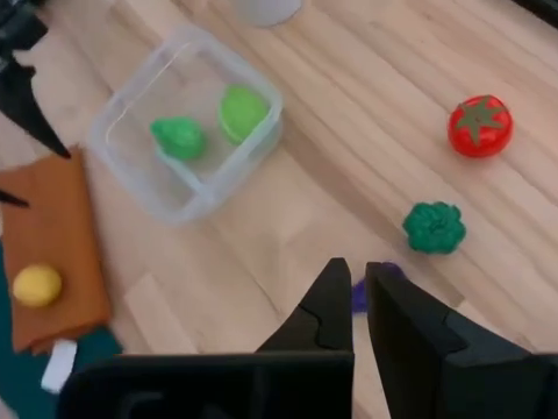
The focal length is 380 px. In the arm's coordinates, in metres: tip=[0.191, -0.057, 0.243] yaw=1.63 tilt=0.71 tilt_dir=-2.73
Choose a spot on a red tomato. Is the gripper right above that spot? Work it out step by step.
Red tomato: pixel (481, 122)
Where the gripper would land: (406, 313)
Error right in the picture ≈ 0.076 m
Error up in the picture ≈ 0.154 m
Picture right, in the arm's axes = (cos(yaw), sin(yaw)) = (cos(1.63), sin(1.63)) = (-0.059, 0.998)
Picture up, in the arm's axes = (-sin(yaw), cos(yaw)) = (-0.998, -0.059)
Move = error right × picture right + error up × picture up = 0.076 × (-0.059, 0.998) + 0.154 × (-0.998, -0.059) = (-0.158, 0.067) m
Goal = tip + move = (0.191, -0.057) + (-0.158, 0.067) = (0.033, 0.010) m
Length of the move = √((-0.158)² + 0.067²) = 0.172 m
Lined up (within 0.02 m)? 0.172 ≥ 0.02, so no
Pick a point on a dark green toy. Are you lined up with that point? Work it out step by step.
Dark green toy: pixel (435, 228)
Where the gripper would land: (406, 313)
Error right in the picture ≈ 0.030 m
Error up in the picture ≈ 0.063 m
Picture right, in the arm's axes = (cos(yaw), sin(yaw)) = (cos(1.63), sin(1.63)) = (-0.059, 0.998)
Picture up, in the arm's axes = (-sin(yaw), cos(yaw)) = (-0.998, -0.059)
Move = error right × picture right + error up × picture up = 0.030 × (-0.059, 0.998) + 0.063 × (-0.998, -0.059) = (-0.065, 0.026) m
Goal = tip + move = (0.191, -0.057) + (-0.065, 0.026) = (0.126, -0.031) m
Length of the move = √((-0.065)² + 0.026²) = 0.070 m
Lined up (within 0.02 m)? 0.070 ≥ 0.02, so no
